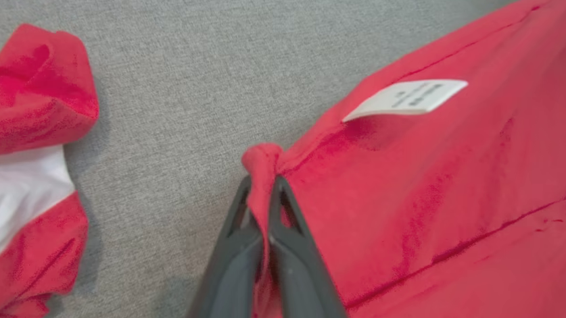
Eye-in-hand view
How far away from the viewer does point (94, 154) sit in mm? A rough figure will do. Just the number. 150
Which is nearer to the camera, would you say: point (46, 27) or point (481, 137)? point (46, 27)
What is the depth value of point (26, 29) in mm? A rough figure will do. Just the number. 124
Please report the distance between the lens and point (174, 199). Report lengths in mm. A rough figure will do. Just the number. 153
What's the range from the camera to point (118, 108) in mm? A rough figure will do. Just the number. 160
What's the camera's distance to point (436, 197) in mm? A rough figure will do. Just the number. 192
How far from point (436, 197) is point (26, 29) in mm? A rough figure will do. Just the number. 214
